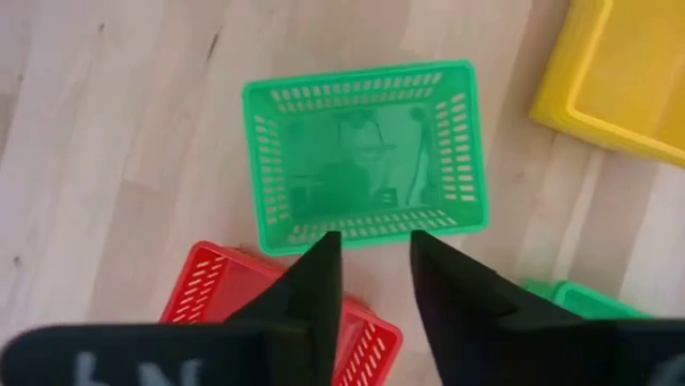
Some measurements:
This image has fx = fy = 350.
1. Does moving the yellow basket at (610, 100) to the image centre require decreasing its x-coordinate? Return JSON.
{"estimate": "yes"}
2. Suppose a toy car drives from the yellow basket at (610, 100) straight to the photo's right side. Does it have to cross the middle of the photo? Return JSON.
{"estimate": "no"}
